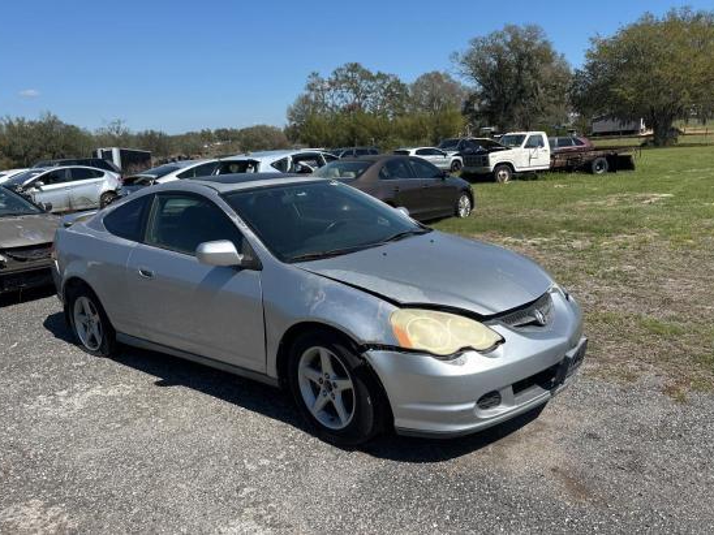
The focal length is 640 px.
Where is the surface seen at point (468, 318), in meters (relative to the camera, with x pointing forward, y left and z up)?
(3.25, -0.57, -0.26)

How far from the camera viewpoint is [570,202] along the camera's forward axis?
15.4 meters

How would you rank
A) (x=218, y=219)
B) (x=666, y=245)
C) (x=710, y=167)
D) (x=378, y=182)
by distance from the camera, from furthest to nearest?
(x=710, y=167) > (x=378, y=182) > (x=666, y=245) > (x=218, y=219)

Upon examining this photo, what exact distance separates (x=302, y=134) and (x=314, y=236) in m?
67.1

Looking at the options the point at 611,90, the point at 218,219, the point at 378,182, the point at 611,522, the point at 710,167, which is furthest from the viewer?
the point at 611,90

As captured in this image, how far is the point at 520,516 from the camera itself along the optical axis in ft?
9.45

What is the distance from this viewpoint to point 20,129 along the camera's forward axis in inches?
2350

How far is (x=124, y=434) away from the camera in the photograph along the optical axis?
3896 millimetres

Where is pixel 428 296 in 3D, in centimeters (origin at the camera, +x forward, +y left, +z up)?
(335, -37, -15)

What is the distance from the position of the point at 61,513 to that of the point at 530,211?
12355 millimetres

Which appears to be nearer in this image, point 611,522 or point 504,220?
point 611,522

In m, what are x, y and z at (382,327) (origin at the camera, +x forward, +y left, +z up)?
(3.23, -0.13, -0.30)

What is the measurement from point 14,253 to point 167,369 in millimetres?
3357

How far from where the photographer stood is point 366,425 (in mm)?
3369

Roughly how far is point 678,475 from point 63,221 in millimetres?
5769

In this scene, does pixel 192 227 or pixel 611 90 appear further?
pixel 611 90

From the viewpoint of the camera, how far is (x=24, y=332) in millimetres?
6234

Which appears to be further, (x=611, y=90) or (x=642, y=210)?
(x=611, y=90)

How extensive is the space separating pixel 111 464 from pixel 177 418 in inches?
23.1

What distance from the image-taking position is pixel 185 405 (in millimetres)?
4270

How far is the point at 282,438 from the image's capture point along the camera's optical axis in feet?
12.2

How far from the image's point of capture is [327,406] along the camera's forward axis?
3.66 m

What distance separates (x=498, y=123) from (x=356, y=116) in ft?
56.3
